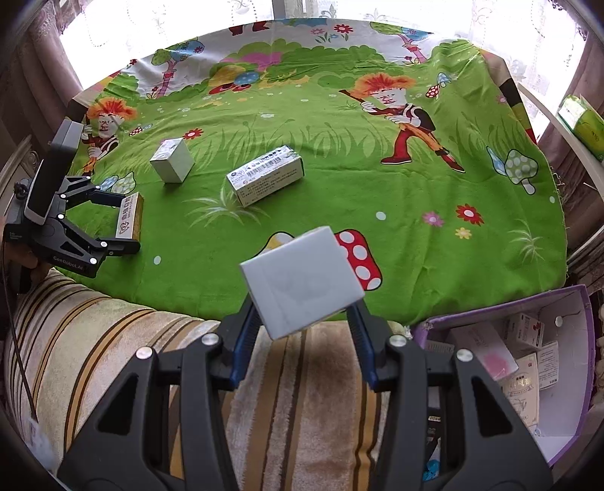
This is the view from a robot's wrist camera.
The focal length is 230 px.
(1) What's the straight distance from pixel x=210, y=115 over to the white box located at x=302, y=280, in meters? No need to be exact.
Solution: 0.39 m.
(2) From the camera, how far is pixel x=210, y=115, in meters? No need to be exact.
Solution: 0.35 m.
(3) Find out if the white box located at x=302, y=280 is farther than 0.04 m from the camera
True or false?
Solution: True.
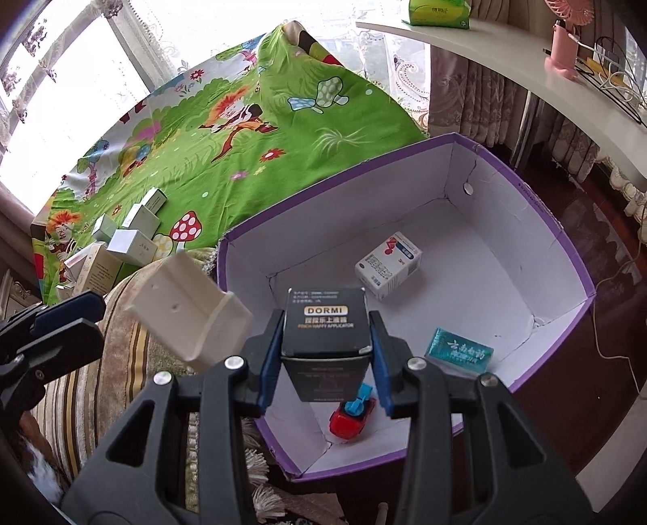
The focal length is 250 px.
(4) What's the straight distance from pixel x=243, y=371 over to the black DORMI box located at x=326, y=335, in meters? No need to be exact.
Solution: 0.04 m.
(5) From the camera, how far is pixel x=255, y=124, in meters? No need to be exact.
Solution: 0.38 m.
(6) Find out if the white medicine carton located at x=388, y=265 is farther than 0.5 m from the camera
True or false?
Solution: False.
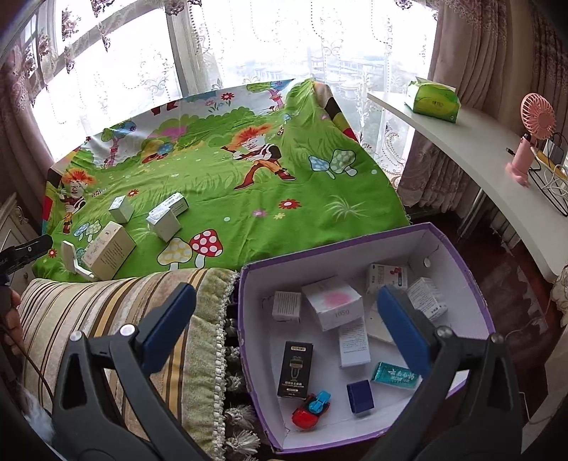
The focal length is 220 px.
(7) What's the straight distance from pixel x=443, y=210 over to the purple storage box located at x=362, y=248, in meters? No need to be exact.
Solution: 1.02 m.
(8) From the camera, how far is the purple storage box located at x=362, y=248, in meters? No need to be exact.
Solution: 0.30 m.
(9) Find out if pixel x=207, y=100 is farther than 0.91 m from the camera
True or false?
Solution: False.
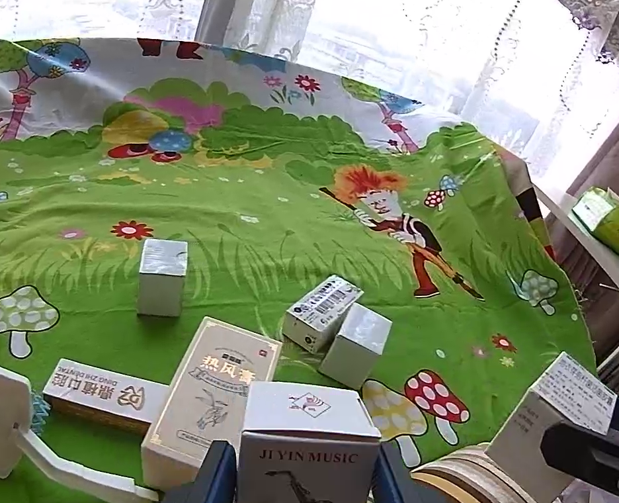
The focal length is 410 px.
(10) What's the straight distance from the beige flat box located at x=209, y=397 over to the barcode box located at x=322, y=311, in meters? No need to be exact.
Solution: 0.14 m.
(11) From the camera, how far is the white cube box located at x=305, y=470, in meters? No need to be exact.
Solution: 0.10 m.
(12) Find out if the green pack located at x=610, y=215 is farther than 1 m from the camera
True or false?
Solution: False.
